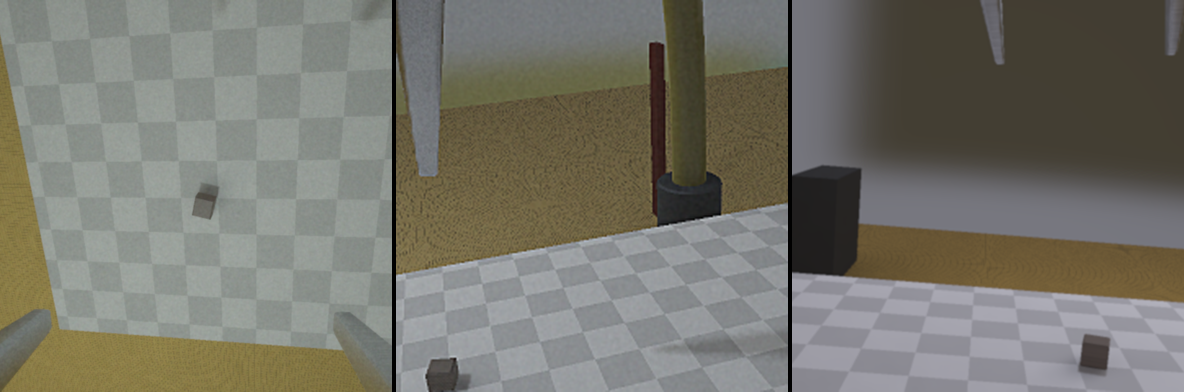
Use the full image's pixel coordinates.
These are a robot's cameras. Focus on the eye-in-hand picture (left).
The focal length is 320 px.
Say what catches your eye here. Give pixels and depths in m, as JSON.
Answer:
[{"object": "block", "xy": [204, 205], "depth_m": 0.323}]

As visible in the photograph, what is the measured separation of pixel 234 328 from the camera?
0.379 m

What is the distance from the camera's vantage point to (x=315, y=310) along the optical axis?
0.352m

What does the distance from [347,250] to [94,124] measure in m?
0.296

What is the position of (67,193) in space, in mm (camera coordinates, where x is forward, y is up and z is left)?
(372, 2, 145)

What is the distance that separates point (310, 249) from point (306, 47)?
19.8cm

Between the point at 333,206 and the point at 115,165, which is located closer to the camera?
the point at 333,206

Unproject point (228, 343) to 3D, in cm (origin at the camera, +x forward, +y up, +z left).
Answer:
(137.3, -63.6, -14.1)

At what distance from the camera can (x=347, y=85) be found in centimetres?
28.2

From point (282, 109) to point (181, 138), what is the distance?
0.340ft

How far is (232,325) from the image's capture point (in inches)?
14.91

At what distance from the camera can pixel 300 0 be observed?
27.1 centimetres

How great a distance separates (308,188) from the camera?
315mm

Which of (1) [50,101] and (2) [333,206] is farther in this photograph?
(1) [50,101]

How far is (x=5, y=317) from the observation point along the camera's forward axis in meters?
1.578

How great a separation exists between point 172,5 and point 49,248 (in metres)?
0.302

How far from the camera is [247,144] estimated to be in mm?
315
